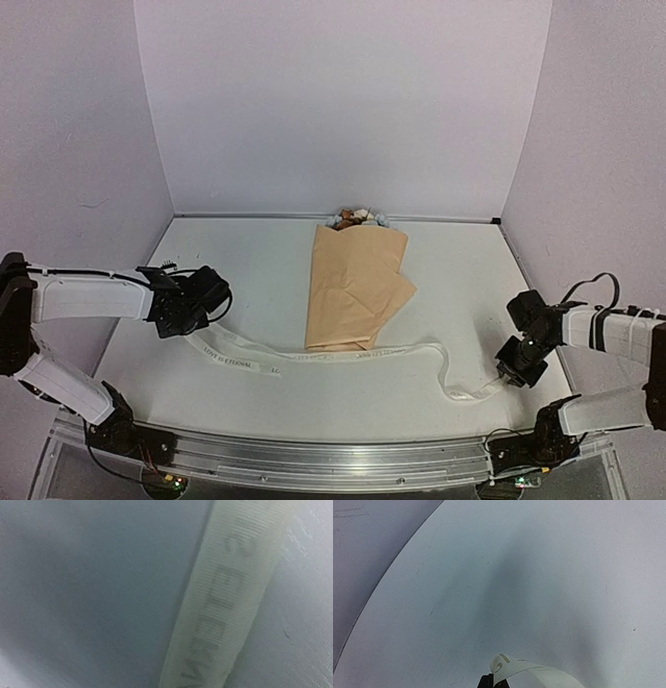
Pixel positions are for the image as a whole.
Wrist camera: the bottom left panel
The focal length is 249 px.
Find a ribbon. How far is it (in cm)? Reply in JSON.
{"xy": [233, 587], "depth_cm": 7.6}
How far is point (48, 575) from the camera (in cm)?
7.8
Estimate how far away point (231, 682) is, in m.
0.087
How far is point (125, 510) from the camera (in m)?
0.071
